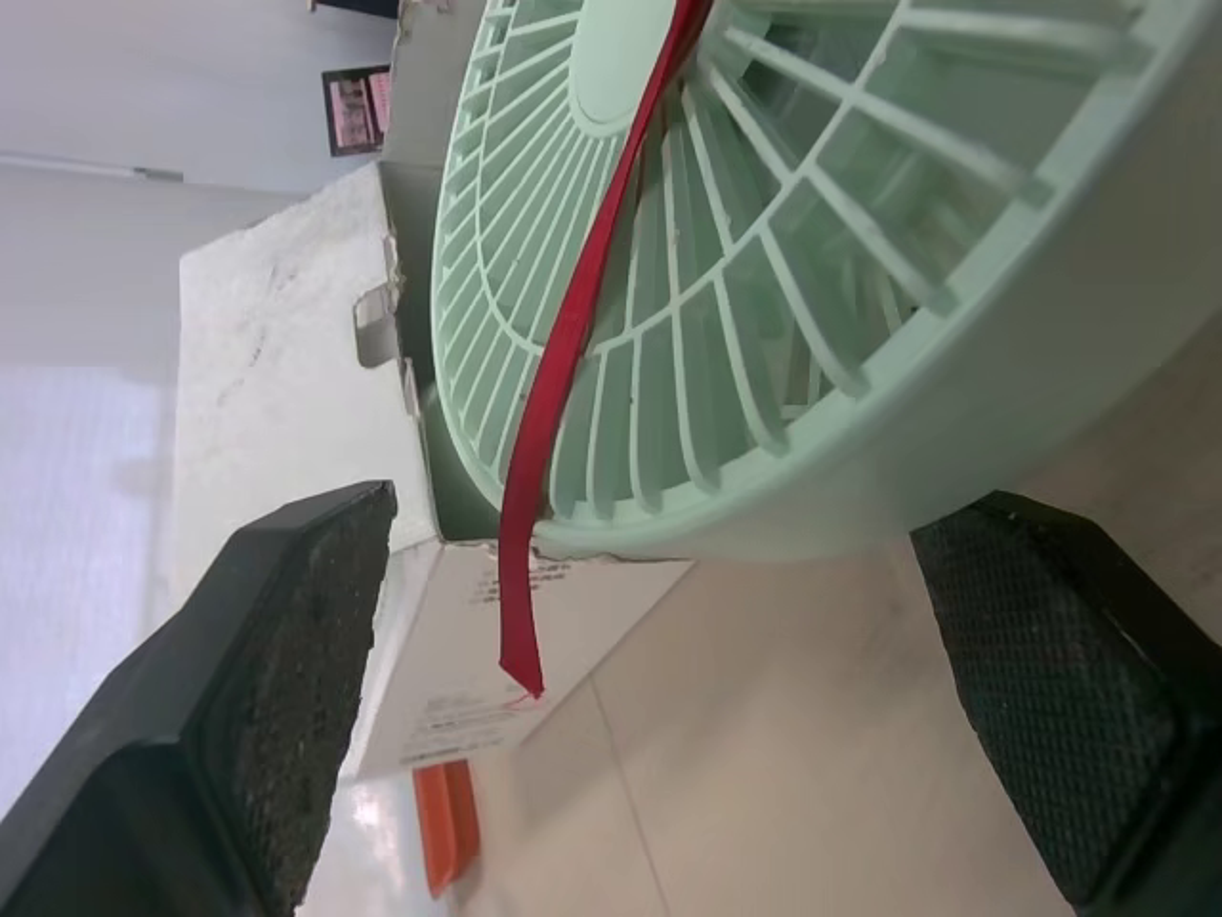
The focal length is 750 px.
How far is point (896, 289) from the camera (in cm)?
6.1
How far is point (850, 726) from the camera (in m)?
0.15
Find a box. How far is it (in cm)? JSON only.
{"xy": [298, 392], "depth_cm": 21.3}
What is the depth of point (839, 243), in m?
0.07
